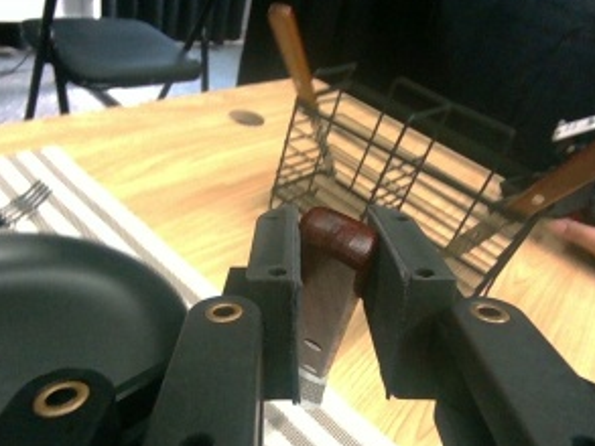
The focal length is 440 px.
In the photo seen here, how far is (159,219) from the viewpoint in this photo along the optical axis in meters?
0.389

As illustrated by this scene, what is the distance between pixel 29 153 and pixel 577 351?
0.535m

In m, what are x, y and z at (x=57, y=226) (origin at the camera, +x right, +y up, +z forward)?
(-0.192, -0.002, 0.349)

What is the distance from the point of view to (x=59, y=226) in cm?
35.0

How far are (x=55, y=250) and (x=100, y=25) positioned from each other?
1.197 meters

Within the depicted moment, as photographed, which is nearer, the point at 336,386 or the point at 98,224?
the point at 336,386

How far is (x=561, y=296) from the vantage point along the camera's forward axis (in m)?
0.447

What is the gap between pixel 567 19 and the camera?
3.915ft

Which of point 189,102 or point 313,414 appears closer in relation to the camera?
point 313,414

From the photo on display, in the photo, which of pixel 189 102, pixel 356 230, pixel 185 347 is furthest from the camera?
pixel 189 102

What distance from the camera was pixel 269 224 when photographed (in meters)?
0.097

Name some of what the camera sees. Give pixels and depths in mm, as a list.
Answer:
- wooden-handled knife (338, 242): 97 mm

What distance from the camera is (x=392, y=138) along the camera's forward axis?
666 millimetres

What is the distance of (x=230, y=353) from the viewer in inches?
2.39

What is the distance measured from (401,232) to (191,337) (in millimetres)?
51

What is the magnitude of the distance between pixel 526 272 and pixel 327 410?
29.9 centimetres

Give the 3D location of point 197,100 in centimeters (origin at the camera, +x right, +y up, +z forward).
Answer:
(-13.7, 16.8, 60.4)

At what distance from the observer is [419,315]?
7.8 cm
